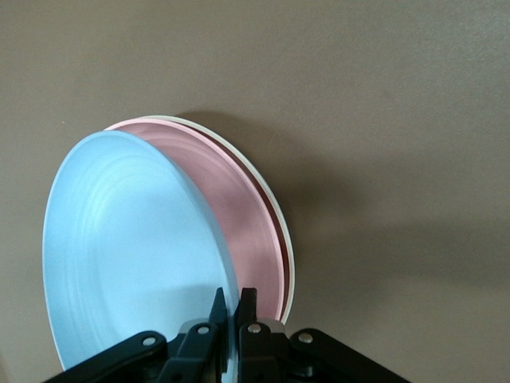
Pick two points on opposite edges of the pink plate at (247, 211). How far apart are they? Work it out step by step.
Real size: about 14.8 cm
Edge pixels: (154, 117), (293, 286)
Size in pixels = sqrt((293 - 154)^2 + (286 - 117)^2) = 219 px
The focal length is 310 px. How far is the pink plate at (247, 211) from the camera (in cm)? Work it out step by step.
Distance from the camera = focal length * real size / size in pixels = 310 * 14.8 / 219 = 20.9 cm
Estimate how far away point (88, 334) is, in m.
0.234
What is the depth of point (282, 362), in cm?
10.1
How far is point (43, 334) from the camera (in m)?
0.365
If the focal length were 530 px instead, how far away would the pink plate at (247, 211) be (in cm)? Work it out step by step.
Distance from the camera = focal length * real size / size in pixels = 530 * 14.8 / 219 = 35.8 cm
